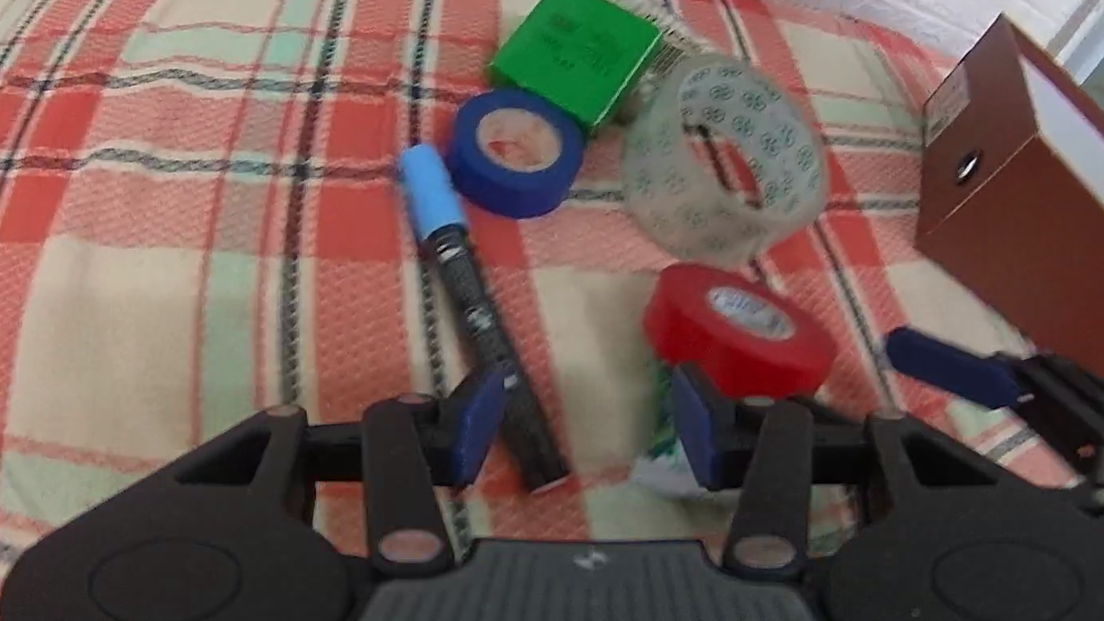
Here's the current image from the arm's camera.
in this photo, which way does the red plaid cloth near x=185, y=116 have to slide to end up at the blue tape roll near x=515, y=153: right or left?
right

Is the brown box near x=1042, y=207 to the right of the red plaid cloth near x=185, y=116 or to the left of it, in the image?
right

Is the blue tape roll narrow enough to be grasped by fingers that can open only to 0.1 m? Answer yes or no.
yes

